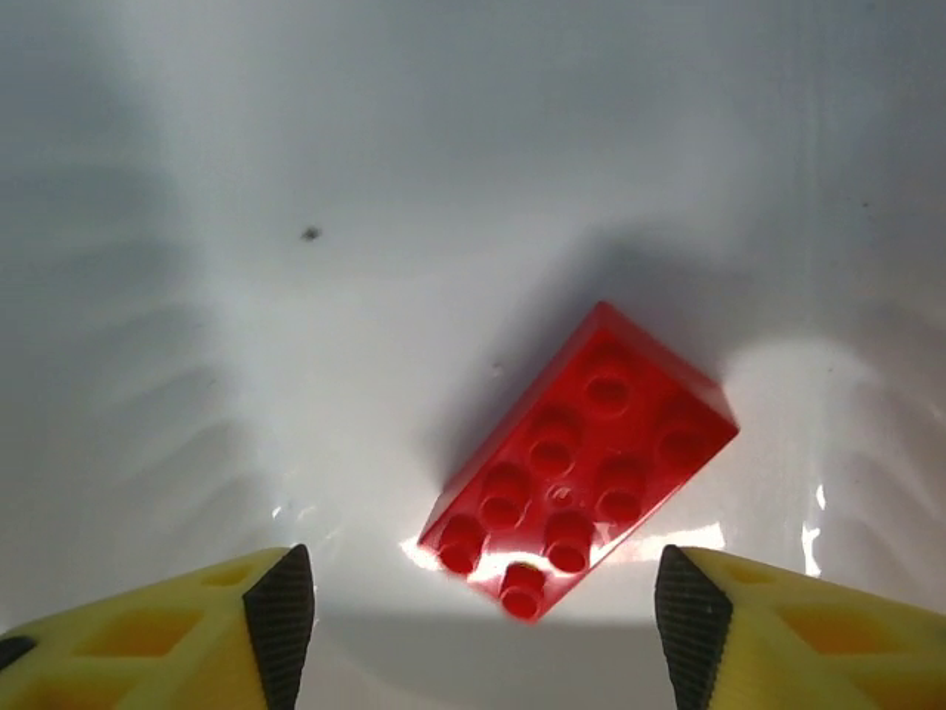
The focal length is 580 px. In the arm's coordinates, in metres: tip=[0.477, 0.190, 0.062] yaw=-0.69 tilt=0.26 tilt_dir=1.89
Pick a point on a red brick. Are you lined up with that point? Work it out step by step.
Red brick: at (580, 459)
Where the gripper would land: (509, 496)
Gap right in the picture ≈ 0.013 m
Gap up in the picture ≈ 0.009 m
Picture right, in the arm's axes = (cos(yaw), sin(yaw)) = (cos(-0.69), sin(-0.69)) = (0.771, -0.637)
Picture up, in the arm's axes = (-sin(yaw), cos(yaw)) = (0.637, 0.771)
Move = gap right · picture right + gap up · picture up = 0.013 · (0.771, -0.637) + 0.009 · (0.637, 0.771) = (0.016, -0.001) m
New position = tip + move = (0.477, 0.190) + (0.016, -0.001) = (0.493, 0.189) m
Distance to move = √(0.016² + (-0.001)²) = 0.016 m
Lined up (within 0.02 m)? 0.016 < 0.02, so yes
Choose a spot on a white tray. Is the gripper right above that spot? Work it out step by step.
White tray: at (222, 178)
Where the gripper would land: (509, 496)
Gap right in the picture ≈ -0.067 m
Gap up in the picture ≈ 0.061 m
Picture right, in the arm's axes = (cos(yaw), sin(yaw)) = (cos(-0.69), sin(-0.69)) = (0.771, -0.637)
Picture up, in the arm's axes = (-sin(yaw), cos(yaw)) = (0.637, 0.771)
Move = gap right · picture right + gap up · picture up = -0.067 · (0.771, -0.637) + 0.061 · (0.637, 0.771) = (-0.013, 0.090) m
New position = tip + move = (0.477, 0.190) + (-0.013, 0.090) = (0.464, 0.280) m
Distance to move = √((-0.013)² + 0.090²) = 0.091 m
Lined up (within 0.02 m)? 0.091 ≥ 0.02, so no
